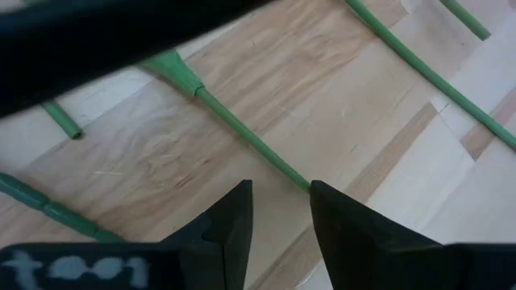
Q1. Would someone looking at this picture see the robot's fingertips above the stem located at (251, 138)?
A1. No

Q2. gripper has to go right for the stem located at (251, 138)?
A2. No

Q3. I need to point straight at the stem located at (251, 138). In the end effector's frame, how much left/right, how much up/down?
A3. Left 1.4 cm, up 2.0 cm

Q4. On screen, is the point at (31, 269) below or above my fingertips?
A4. Below

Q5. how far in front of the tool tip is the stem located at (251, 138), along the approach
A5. About 1.1 cm

